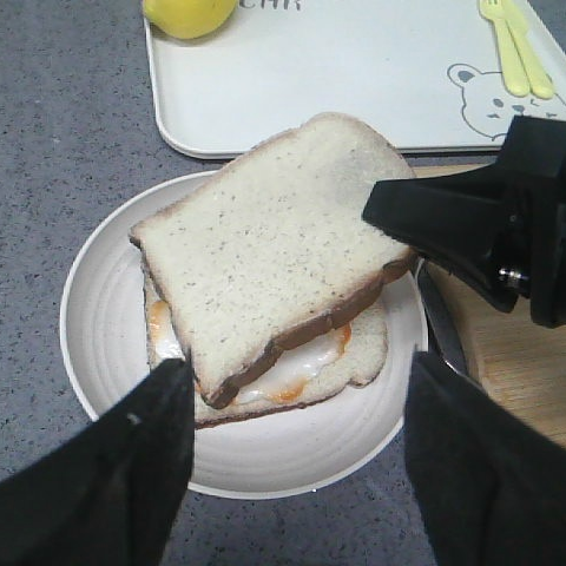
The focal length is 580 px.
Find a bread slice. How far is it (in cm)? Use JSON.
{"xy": [267, 260], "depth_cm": 26.5}
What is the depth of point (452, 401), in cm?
9.4
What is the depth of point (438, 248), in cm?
24.6
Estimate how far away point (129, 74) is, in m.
0.44
